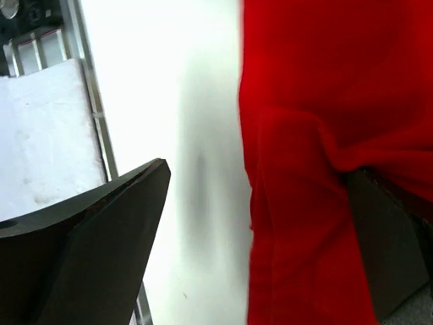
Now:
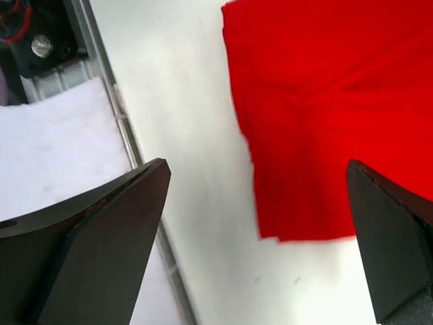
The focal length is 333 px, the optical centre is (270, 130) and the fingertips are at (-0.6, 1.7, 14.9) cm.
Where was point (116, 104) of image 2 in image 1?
[93, 97]
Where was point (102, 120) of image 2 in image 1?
[77, 116]
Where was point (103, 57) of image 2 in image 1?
[81, 29]
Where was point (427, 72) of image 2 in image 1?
out of view
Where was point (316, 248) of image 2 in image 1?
out of view
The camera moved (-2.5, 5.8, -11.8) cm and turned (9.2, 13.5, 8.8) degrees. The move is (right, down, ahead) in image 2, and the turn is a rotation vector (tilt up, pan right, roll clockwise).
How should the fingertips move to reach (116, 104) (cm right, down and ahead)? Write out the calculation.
In image 1: (93, 97)
Lens distortion: small
With the camera's turn undone = (93, 97) rotated by (-9.2, -13.5, -8.8) degrees = (-25, 189)
Shift in x = -25 - 116 = -141 px
Pixels from centre = -25 - 270 = -295 px
Depth = (focal length × move right - pixels from centre × move ahead) / shift = (333 × (-2.5) - (-295) × (-11.8)) / (-141) = (-832.5 - 3481) / (-141) = -4313.5 / (-141) = 30.6 cm
Right of the camera ≈ -14.4 cm
Down from the camera ≈ -2.4 cm
Offset = (right, down, depth) - fingertips = (-14.4, -2.4, 30.6) - (-0.6, 1.7, 14.9) = (-13.8, -4.1, 15.7) cm
Would closing now pinch that exact spot? no
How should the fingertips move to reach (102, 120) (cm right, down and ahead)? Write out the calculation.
In image 1: (77, 116)
Lens distortion: small
With the camera's turn undone = (77, 116) rotated by (-9.2, -13.5, -8.8) degrees = (-46, 215)
Shift in x = -46 - 102 = -148 px
Pixels from centre = -46 - 270 = -316 px
Depth = (focal length × move right - pixels from centre × move ahead) / shift = (333 × (-2.5) - (-316) × (-11.8)) / (-148) = (-832.5 - 3728.8) / (-148) = -4561.3 / (-148) = 30.8 cm
Right of the camera ≈ -15.7 cm
Down from the camera ≈ -0.9 cm
Offset = (right, down, depth) - fingertips = (-15.7, -0.9, 30.8) - (-0.6, 1.7, 14.9) = (-15.1, -2.6, 15.9) cm
Would closing now pinch that exact spot? no
